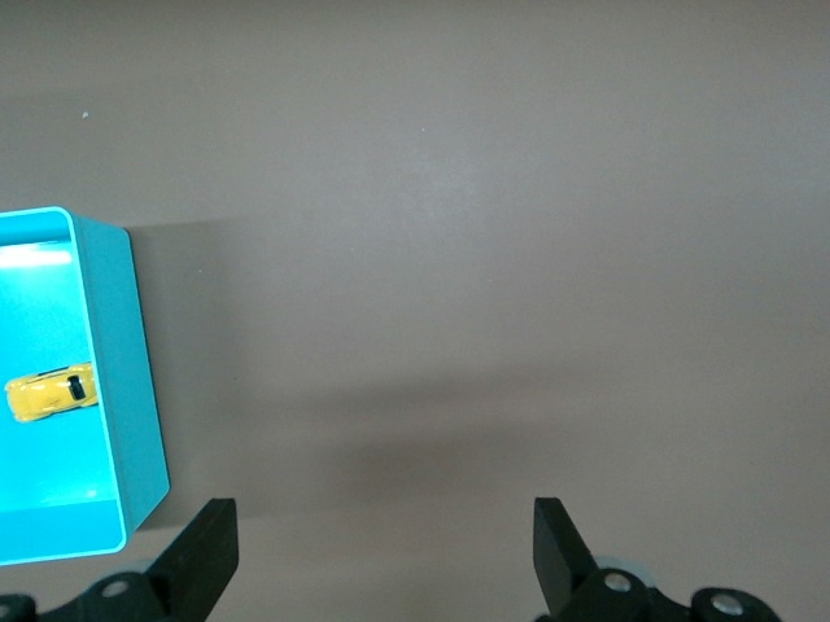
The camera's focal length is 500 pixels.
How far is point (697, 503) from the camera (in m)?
0.56
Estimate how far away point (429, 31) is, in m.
0.52
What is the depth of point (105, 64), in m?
0.52
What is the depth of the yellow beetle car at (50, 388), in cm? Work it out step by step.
Actual size ≈ 4.3 cm
Edges: (47, 372), (56, 412)
Apparent size = √((56 − 47)² + (412 − 372)²) = 41 px
Depth = focal length × actual size / apparent size = 500 × 4.3 / 41 = 52.4 cm
